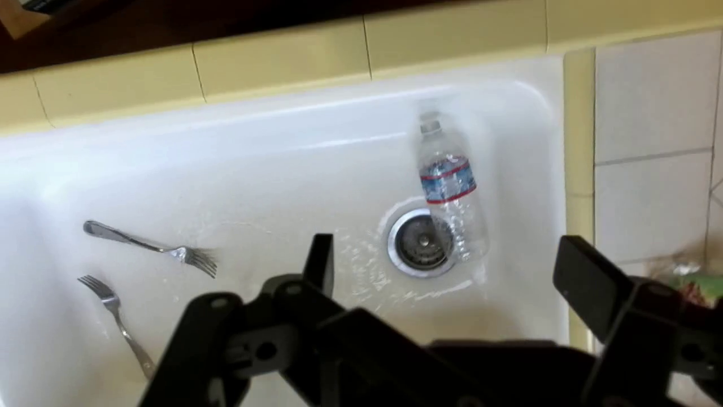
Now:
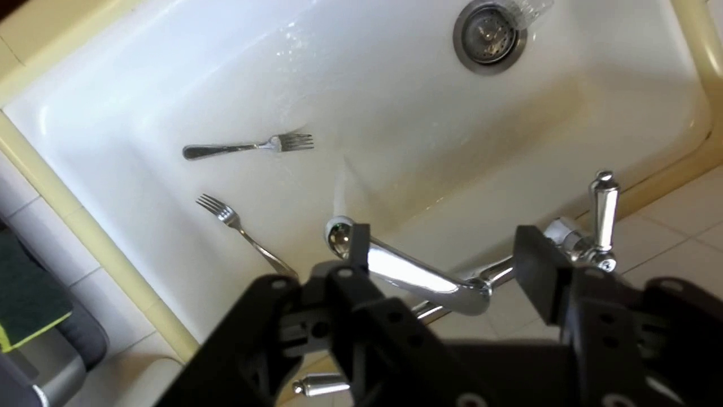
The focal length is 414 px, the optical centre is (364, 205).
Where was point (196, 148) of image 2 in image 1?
[100, 227]
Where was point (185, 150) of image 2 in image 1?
[87, 224]
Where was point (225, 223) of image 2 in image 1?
[105, 305]
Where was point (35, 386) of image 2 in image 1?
out of view
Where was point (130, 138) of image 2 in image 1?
[30, 197]
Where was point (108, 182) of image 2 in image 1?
out of view
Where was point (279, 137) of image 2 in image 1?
[186, 249]
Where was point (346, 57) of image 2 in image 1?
[280, 206]
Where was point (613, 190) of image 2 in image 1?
out of view
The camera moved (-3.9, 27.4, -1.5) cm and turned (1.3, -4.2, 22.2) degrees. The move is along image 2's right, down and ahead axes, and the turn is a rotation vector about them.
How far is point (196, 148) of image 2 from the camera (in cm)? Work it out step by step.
Match in image 1: (100, 227)
Lens distortion: small
With the camera's turn undone = (100, 227) rotated by (-1.3, 4.2, -22.2) degrees = (167, 324)
Disparity in y = 324 - 148 = 176 px
Pixels from centre = 324 - 205 = 119 px
Depth = (focal length * move down - pixels from centre * move ahead) / disparity = (414 * 27.4 - 119 * (-1.5)) / 176 = (11343.6 - (-178.5)) / 176 = 11522.1 / 176 = 65.5 cm
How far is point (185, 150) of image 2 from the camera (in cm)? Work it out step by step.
Match in image 1: (87, 224)
Lens distortion: small
With the camera's turn undone = (87, 224) rotated by (-1.3, 4.2, -22.2) degrees = (155, 326)
Disparity in y = 326 - 150 = 176 px
Pixels from centre = 326 - 205 = 121 px
Depth = (focal length * move down - pixels from centre * move ahead) / disparity = (414 * 27.4 - 121 * (-1.5)) / 176 = (11343.6 - (-181.5)) / 176 = 11525.1 / 176 = 65.5 cm
